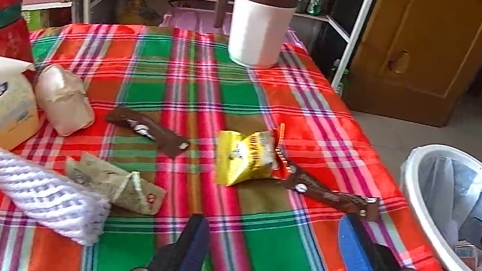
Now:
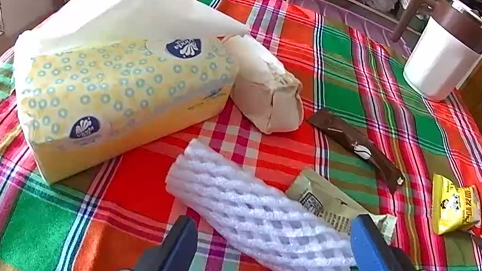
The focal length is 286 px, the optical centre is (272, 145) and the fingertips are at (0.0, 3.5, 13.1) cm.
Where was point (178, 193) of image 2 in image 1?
out of view
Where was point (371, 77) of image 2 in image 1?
[186, 65]
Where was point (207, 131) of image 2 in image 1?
[29, 145]
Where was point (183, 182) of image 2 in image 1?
out of view
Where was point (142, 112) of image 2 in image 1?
out of view
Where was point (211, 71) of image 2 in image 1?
[12, 101]
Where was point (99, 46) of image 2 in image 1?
out of view
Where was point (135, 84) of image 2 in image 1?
out of view
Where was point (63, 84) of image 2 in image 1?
out of view
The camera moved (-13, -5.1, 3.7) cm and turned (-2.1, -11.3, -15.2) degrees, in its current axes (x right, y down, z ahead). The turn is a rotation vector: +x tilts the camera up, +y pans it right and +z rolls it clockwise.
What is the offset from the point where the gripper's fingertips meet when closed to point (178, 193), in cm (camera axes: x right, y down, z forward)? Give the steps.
Match in image 1: out of view, so can't triangulate
Estimated depth ≈ 14.0 cm
Right of the camera ≈ -4.8 cm
Down from the camera ≈ 2.5 cm
Offset = (right, down, depth) - fingertips = (-4.8, 2.5, 14.0) - (0.0, 3.5, 13.1) = (-4.8, -1.0, 0.9) cm
Would closing now pinch that exact spot? maybe
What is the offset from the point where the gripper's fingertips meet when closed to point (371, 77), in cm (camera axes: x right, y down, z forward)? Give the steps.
Match in image 1: (186, 65)
Lens distortion: too large to triangulate
Estimated depth ≈ 32.5 cm
Right of the camera ≈ 12.0 cm
Down from the camera ≈ -8.2 cm
Offset = (right, down, depth) - fingertips = (12.0, -8.2, 32.5) - (0.0, 3.5, 13.1) = (12.0, -11.7, 19.4) cm
Would closing now pinch that exact spot? no
